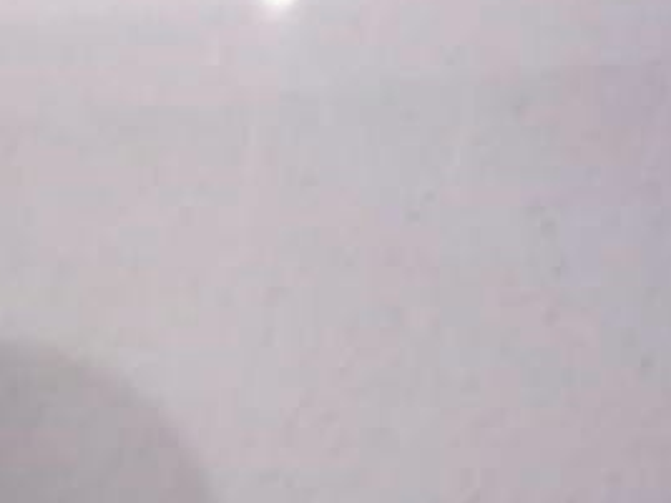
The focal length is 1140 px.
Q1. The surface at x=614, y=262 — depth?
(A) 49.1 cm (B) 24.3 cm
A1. B

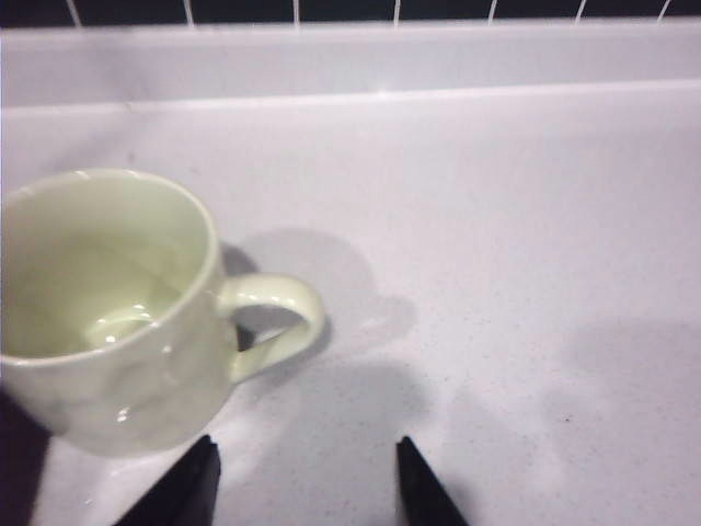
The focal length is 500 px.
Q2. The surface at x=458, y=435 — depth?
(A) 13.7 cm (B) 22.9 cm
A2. B

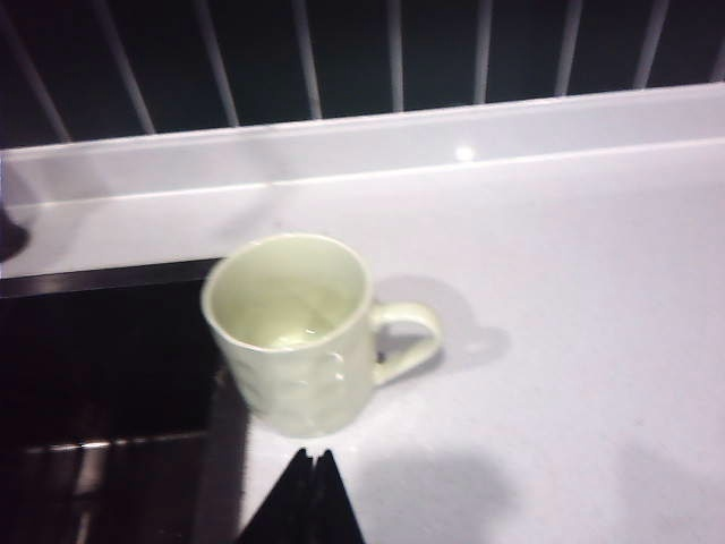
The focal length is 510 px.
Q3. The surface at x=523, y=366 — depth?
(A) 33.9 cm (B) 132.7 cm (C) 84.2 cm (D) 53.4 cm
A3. A

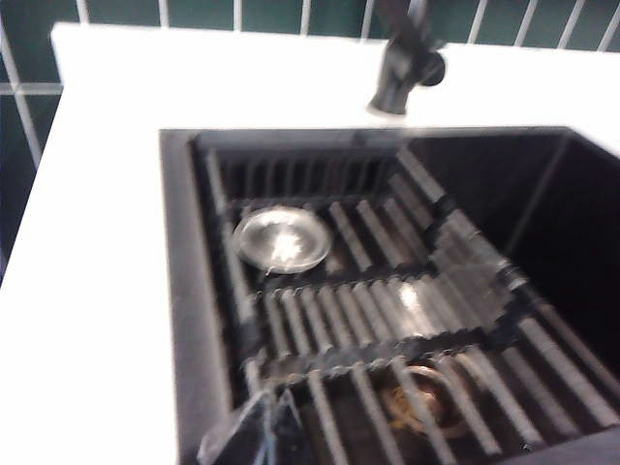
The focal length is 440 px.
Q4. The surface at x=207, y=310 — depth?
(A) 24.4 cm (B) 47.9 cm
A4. A

